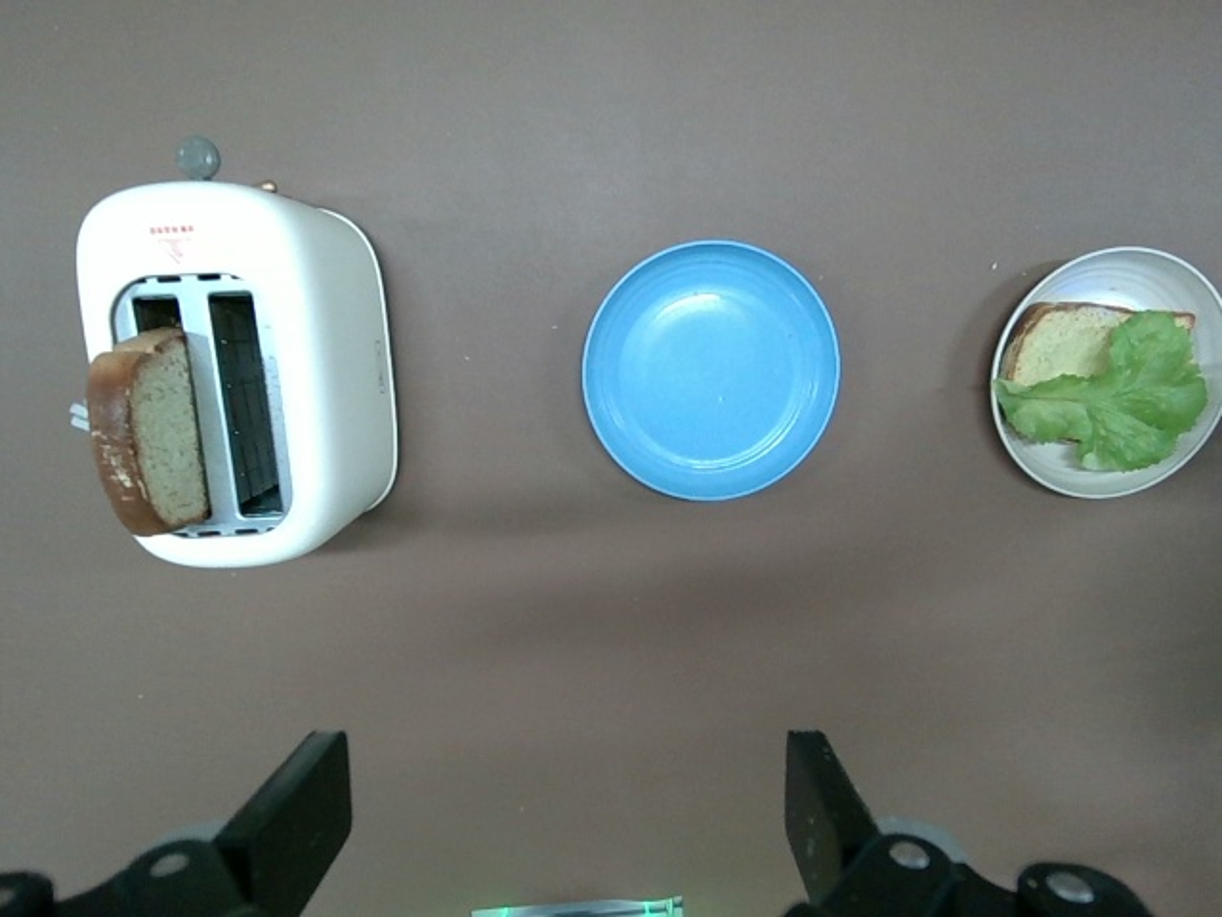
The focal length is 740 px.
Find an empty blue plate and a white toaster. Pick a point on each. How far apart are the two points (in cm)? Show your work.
Empty blue plate: pixel (713, 369), depth ≈ 58.5 cm
White toaster: pixel (333, 363), depth ≈ 44.3 cm
Offset across the image ≈ 24.7 cm
Depth offset = 58.5 − 44.3 = 14.2 cm
Straight-line distance = √(offset across the image² + depth offset²) = √(24.7² + 14.2²) = 28.5 cm
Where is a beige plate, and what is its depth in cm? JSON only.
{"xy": [1072, 478], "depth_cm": 60.9}
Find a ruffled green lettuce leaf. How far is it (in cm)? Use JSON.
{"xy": [1129, 400], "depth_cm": 57.9}
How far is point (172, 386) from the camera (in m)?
0.401
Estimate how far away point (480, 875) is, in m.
0.671
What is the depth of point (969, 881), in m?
0.102
